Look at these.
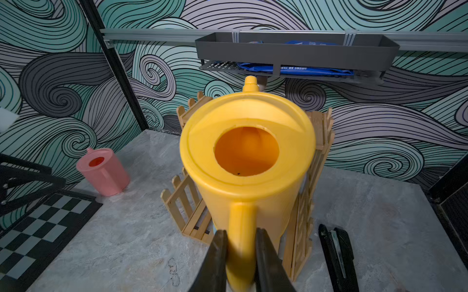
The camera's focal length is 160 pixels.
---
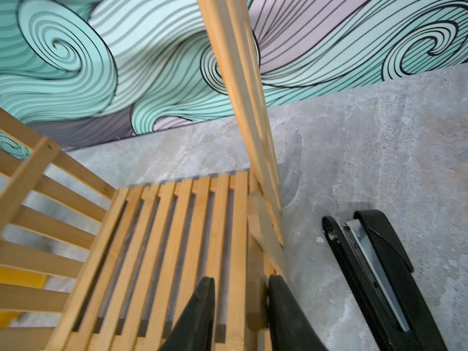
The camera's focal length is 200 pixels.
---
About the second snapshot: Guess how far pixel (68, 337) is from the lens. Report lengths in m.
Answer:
0.241
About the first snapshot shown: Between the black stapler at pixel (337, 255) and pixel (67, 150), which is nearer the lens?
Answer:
black stapler at pixel (337, 255)
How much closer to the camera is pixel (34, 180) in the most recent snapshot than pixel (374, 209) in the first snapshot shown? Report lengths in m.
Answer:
0.229
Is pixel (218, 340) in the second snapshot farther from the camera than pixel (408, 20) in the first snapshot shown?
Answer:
no
